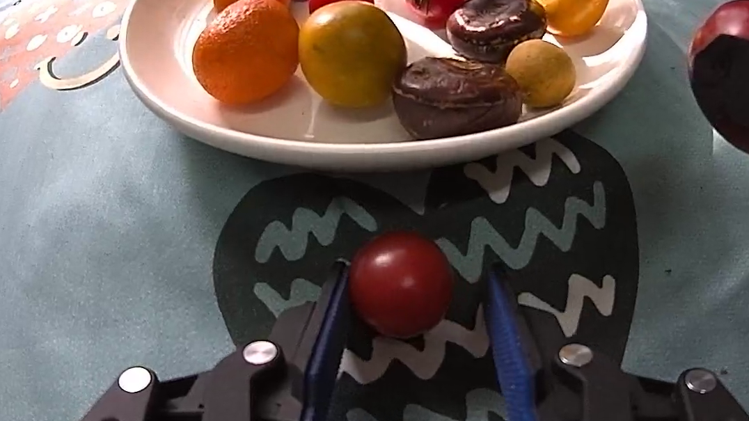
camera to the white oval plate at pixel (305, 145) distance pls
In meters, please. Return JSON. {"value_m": 0.111}
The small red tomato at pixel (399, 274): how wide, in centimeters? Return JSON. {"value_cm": 2.8}
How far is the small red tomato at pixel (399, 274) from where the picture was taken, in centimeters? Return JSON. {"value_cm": 10.7}
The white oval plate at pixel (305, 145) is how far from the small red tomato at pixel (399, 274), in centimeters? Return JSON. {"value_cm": 4.2}
